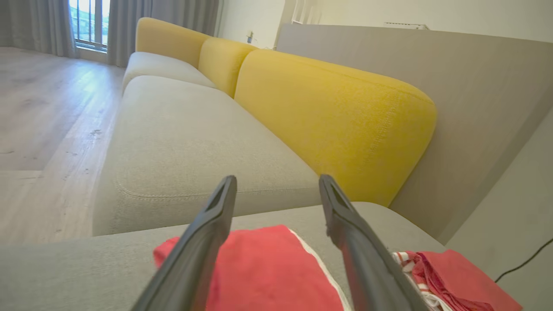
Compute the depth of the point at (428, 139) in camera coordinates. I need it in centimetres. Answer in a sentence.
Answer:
Measured from the camera, the point at (428, 139) is 68.1 centimetres away.
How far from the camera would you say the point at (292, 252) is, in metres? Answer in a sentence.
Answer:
The point at (292, 252) has a depth from the camera of 0.221 metres.
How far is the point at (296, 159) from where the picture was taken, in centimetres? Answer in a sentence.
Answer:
In camera coordinates, the point at (296, 159) has a depth of 70.3 centimetres.
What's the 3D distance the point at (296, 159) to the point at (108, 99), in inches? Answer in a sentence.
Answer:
The real-world distance between the point at (296, 159) and the point at (108, 99) is approximately 66.4 inches.
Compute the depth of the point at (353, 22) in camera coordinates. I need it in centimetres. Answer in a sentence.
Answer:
In this image, the depth of the point at (353, 22) is roughly 125.4 centimetres.
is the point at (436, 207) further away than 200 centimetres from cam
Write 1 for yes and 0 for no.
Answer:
0
